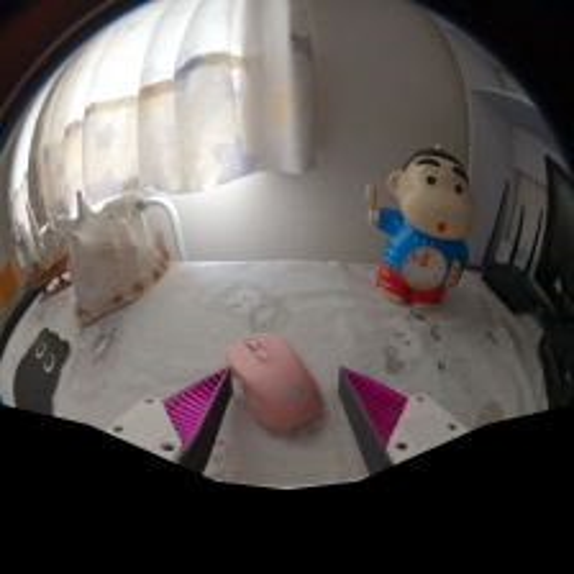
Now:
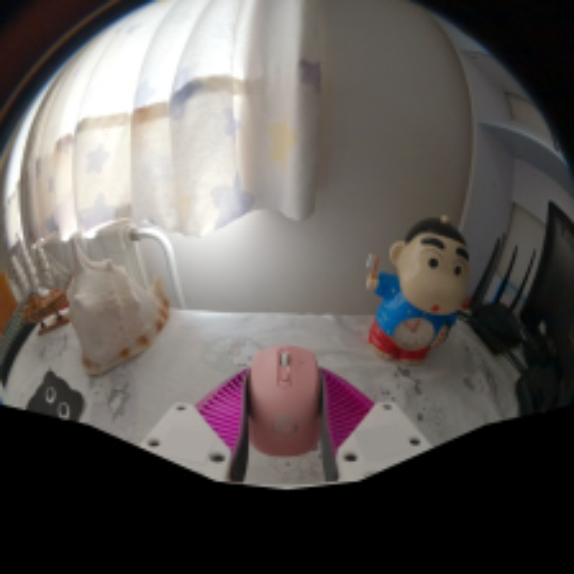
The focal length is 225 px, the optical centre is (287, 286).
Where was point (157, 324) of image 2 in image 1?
[154, 273]
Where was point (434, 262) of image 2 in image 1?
[432, 180]
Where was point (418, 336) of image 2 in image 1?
[430, 274]
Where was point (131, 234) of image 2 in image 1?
[138, 203]
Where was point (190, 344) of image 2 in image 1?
[185, 289]
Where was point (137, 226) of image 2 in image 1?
[143, 195]
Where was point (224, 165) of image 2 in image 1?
[224, 125]
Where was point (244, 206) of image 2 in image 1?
[247, 167]
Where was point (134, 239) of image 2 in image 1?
[141, 208]
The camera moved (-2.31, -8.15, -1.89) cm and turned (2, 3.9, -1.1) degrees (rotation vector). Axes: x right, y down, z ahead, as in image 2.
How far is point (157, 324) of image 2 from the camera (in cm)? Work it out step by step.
In image 1: (154, 273)
Lens distortion: too large to triangulate
Estimated depth ≈ 34.2 cm
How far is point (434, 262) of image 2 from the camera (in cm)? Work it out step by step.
In image 1: (432, 180)
Lens distortion: too large to triangulate
Estimated depth ≈ 22.5 cm
